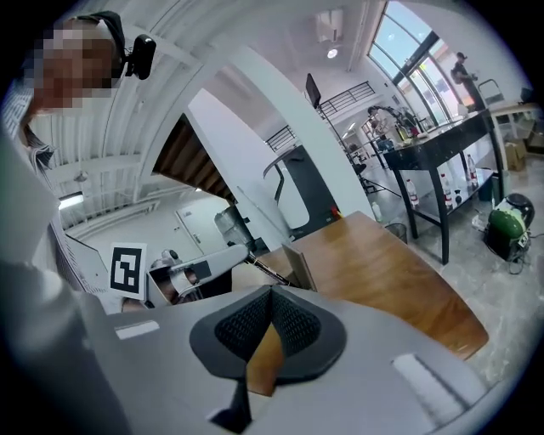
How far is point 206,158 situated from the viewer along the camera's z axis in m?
2.138

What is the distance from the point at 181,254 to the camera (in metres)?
2.837

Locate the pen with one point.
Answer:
(266,271)

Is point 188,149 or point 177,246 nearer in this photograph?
point 188,149

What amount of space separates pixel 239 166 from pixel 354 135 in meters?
7.600

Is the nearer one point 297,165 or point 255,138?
point 297,165

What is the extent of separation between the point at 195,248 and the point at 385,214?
4.031 meters

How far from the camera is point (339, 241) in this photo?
16.08 inches

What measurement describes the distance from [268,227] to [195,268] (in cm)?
125.8

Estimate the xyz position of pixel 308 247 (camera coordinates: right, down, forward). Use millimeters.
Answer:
(146, 116, 507)

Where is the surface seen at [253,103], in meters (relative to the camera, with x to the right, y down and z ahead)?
(-0.763, -4.766, 4.155)

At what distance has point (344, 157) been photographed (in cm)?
74.0

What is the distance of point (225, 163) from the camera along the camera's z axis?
50.37 inches

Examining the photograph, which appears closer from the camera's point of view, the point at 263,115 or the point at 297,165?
the point at 297,165

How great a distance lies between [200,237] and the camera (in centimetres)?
346.7

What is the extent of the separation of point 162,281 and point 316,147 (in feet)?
3.177

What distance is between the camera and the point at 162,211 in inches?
110.69

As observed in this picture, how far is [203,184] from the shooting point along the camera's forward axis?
8.761ft
